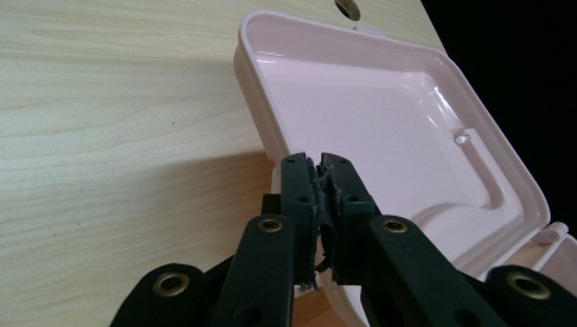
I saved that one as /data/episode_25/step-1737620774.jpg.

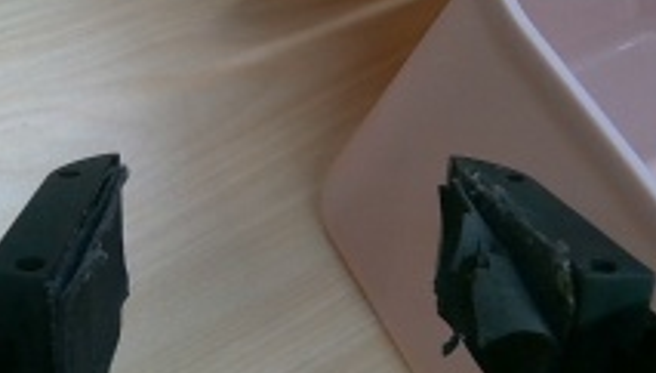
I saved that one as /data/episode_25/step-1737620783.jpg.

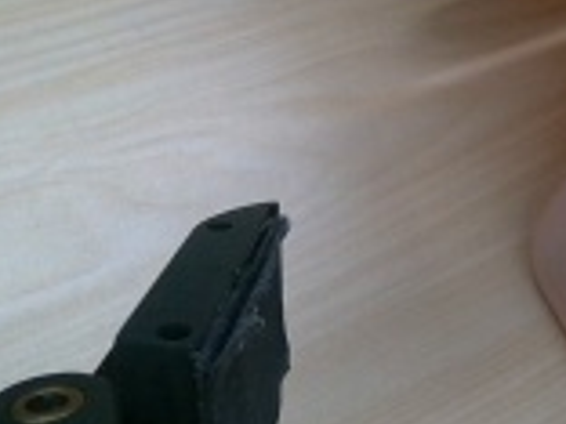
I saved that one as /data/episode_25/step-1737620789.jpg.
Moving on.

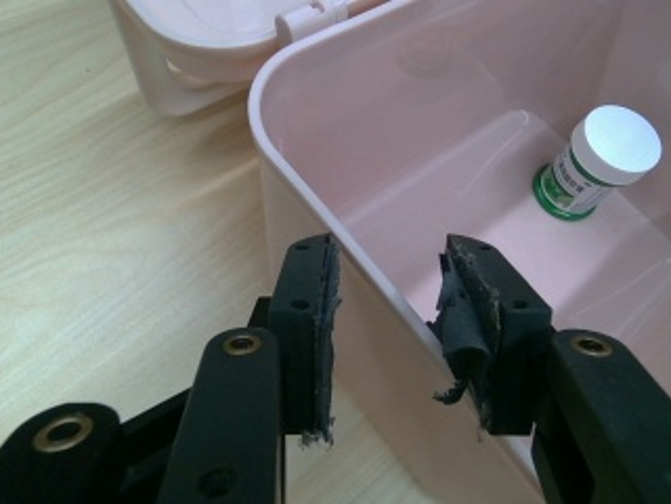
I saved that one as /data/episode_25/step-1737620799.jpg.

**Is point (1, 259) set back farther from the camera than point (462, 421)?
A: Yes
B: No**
A

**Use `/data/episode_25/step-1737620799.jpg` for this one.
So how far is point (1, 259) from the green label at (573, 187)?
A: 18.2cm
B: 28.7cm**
B

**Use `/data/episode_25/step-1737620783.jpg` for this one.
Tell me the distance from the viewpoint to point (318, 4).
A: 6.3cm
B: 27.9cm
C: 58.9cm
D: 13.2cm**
B

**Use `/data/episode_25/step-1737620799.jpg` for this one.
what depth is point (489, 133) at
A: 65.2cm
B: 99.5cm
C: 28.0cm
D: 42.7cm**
C

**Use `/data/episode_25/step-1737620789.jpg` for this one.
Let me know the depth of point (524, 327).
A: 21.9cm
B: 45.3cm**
A

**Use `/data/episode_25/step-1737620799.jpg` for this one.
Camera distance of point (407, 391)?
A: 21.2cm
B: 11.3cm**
B

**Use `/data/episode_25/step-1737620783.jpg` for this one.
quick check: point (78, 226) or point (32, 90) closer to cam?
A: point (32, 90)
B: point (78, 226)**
B

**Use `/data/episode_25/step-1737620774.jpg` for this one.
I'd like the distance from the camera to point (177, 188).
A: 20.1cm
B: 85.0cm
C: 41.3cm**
A

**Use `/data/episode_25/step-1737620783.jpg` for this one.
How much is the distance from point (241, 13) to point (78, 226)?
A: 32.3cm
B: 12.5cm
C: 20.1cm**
C

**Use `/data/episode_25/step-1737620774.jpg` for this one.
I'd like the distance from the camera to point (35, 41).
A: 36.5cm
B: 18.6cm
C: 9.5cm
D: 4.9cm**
B

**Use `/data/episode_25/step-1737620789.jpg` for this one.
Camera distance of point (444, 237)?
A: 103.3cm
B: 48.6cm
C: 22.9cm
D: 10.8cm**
C

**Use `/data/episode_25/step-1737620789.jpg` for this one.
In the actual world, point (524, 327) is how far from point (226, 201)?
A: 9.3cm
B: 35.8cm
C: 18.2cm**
A

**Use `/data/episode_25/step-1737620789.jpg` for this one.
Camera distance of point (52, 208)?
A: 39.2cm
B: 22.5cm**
B

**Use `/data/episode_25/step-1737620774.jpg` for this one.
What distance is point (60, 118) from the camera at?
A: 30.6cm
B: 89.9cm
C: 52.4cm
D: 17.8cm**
D

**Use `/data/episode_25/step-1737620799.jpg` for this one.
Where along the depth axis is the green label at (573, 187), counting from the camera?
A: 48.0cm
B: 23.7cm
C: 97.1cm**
B

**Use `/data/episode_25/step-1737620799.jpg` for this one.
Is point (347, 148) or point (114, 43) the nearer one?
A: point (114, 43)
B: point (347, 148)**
B

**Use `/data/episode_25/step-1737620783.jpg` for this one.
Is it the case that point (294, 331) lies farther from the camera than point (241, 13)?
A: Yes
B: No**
B

